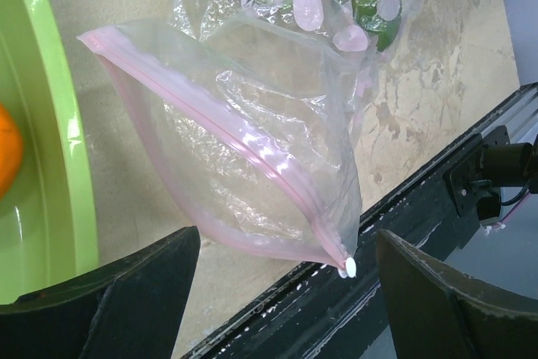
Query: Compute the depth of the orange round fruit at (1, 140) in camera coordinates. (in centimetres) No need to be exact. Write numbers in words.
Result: Fourteen centimetres
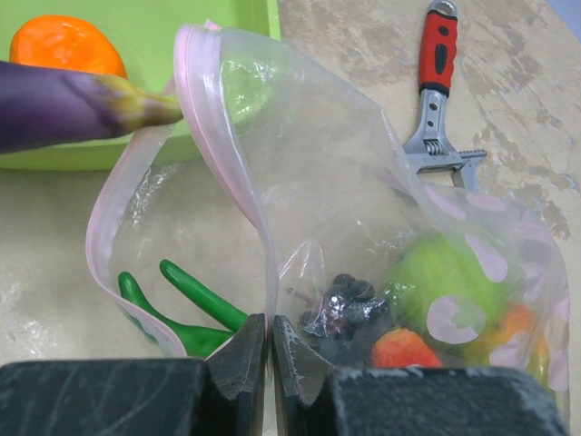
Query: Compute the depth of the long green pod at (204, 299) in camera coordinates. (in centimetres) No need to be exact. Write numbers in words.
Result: Twenty-three centimetres
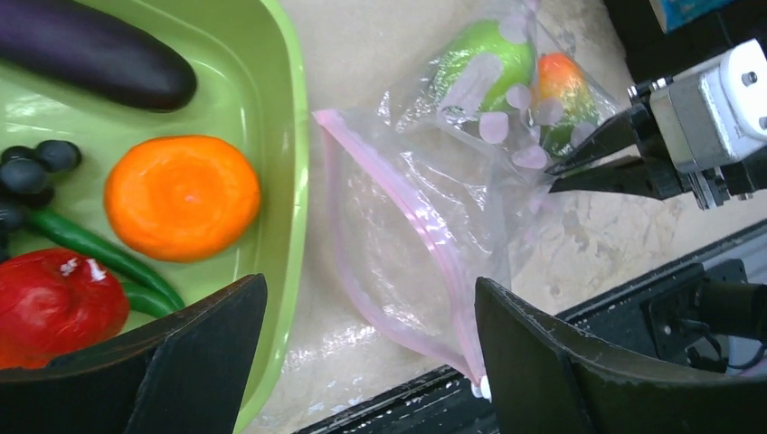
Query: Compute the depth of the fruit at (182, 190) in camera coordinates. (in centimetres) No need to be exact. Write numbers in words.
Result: Twenty-two centimetres
